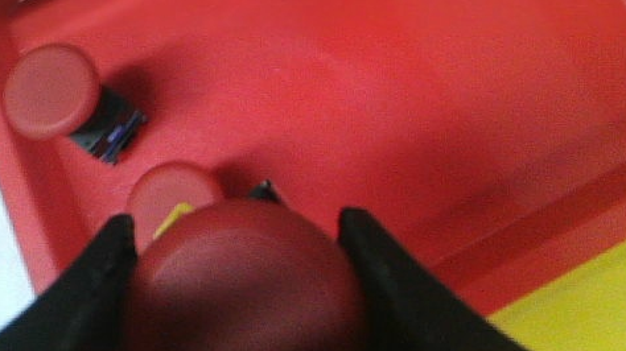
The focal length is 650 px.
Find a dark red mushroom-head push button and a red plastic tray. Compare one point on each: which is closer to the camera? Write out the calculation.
Dark red mushroom-head push button: pixel (246, 323), depth ~ 8.7 cm
Red plastic tray: pixel (404, 31), depth ~ 32.8 cm
Comparison: 8.7 < 32.8
Closer to the camera: dark red mushroom-head push button
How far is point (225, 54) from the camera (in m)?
0.332
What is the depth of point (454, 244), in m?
0.296
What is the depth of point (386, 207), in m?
0.303
